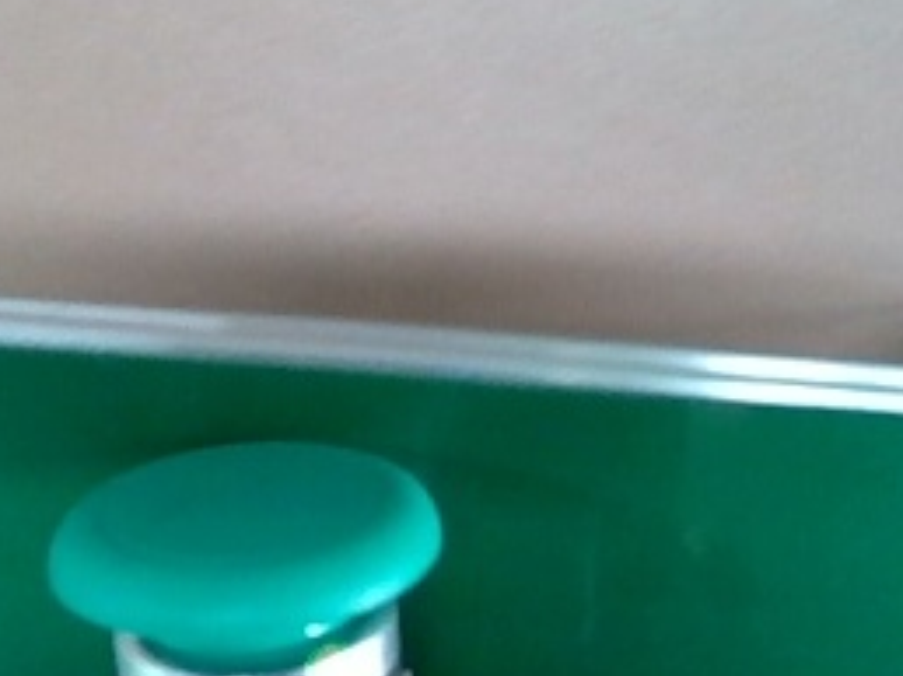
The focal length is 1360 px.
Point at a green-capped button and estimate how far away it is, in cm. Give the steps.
Position in the image: (225, 555)
Edges: (54, 581), (439, 532)
Apparent size = sqrt((439 - 54)^2 + (581 - 532)^2) = 388 px
Actual size ≈ 3.9 cm
Distance = focal length * actual size / apparent size = 1360 * 3.9 / 388 = 13.7 cm
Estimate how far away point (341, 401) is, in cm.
15.2
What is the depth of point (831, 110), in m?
0.210
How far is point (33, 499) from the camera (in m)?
0.158
